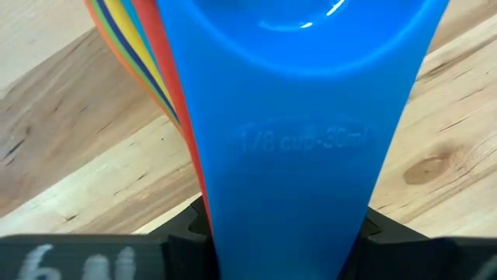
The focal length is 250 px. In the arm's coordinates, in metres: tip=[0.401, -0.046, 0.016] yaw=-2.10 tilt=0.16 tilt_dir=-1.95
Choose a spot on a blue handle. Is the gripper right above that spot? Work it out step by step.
Blue handle: at (287, 155)
Going straight down, the gripper lands at: (261, 162)
Error right in the picture ≈ -0.011 m, after correcting for the viewing angle (in raw pixels, the point is right of the landing spot)
Error up in the picture ≈ 0.035 m
Picture right, in the arm's axes = (cos(yaw), sin(yaw)) = (cos(-2.10), sin(-2.10)) = (-0.505, -0.863)
Picture up, in the arm's axes = (-sin(yaw), cos(yaw)) = (0.863, -0.505)
Move = error right * picture right + error up * picture up = -0.011 * (-0.505, -0.863) + 0.035 * (0.863, -0.505) = (0.036, -0.008) m
Target = tip + move = (0.401, -0.046) + (0.036, -0.008) = (0.437, -0.054) m
Distance to move = sqrt(0.036^2 + (-0.008)^2) = 0.037 m
Lined up (within 0.02 m)? 0.037 >= 0.02, so no
